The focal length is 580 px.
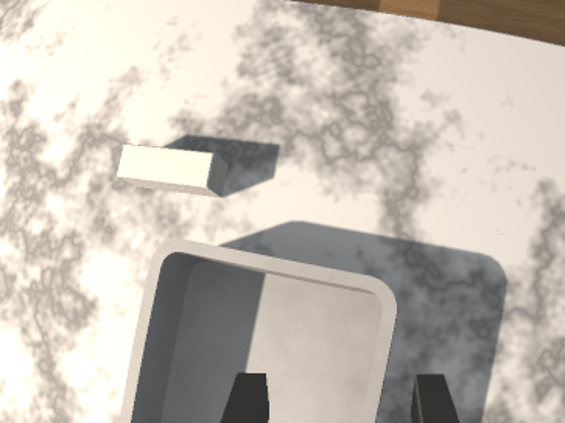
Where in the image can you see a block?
(173,170)

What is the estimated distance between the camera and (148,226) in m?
0.374

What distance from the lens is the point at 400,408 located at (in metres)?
0.320

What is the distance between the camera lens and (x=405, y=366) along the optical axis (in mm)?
324

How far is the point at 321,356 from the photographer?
0.332 meters

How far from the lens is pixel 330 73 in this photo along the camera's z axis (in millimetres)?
369

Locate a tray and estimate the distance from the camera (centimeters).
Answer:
[305,380], 33.1 centimeters

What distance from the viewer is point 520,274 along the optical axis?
320 mm

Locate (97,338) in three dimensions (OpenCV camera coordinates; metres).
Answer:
(-0.124, 0.083, 0.366)

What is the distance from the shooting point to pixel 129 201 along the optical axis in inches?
14.96

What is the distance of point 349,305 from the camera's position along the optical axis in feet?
1.098
